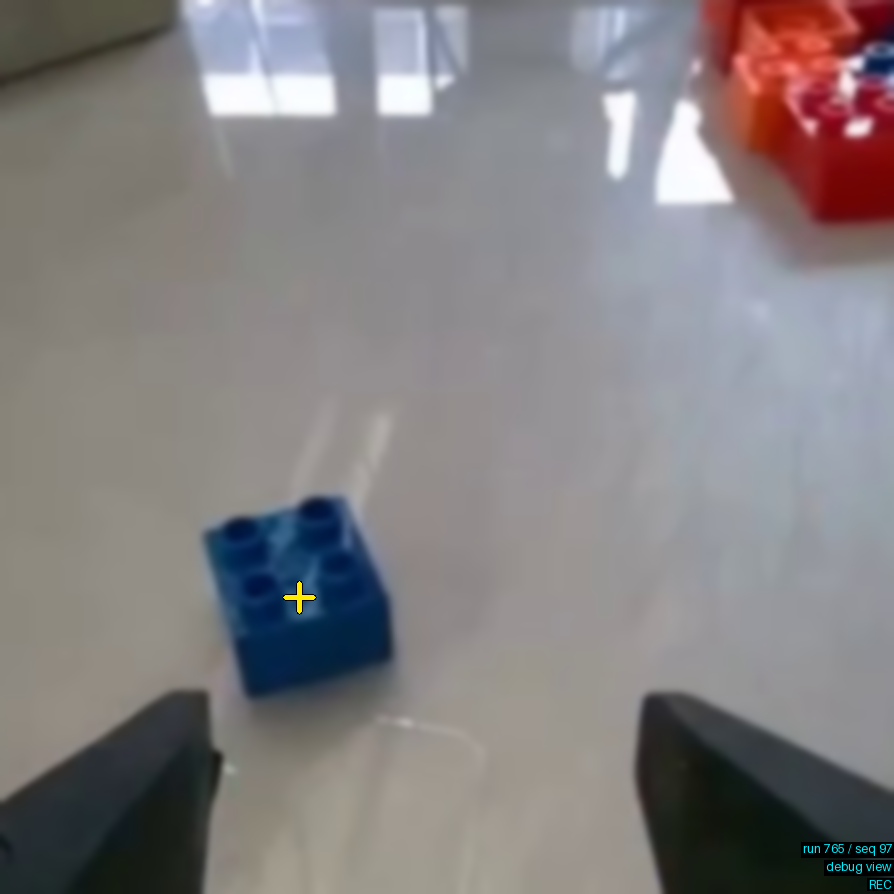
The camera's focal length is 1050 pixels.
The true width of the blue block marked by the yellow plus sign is 0.031 m.
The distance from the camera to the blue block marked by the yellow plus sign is 0.205 m.
